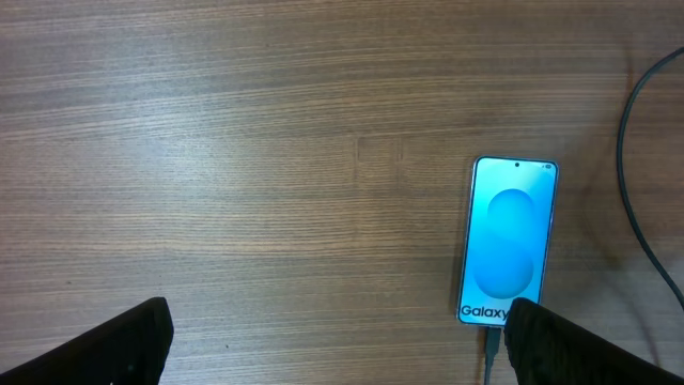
Which way should the end effector shift to line up with the phone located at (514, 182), left or right? Use a full sentence.
Answer: With respect to the fingers, the phone is located on the right.
How far forward is the phone, measured from the fingertips along where the gripper points in millimetres? Use a full sentence.
Answer: Along the tool axis, the phone sits beyond the tool tip by 191mm.
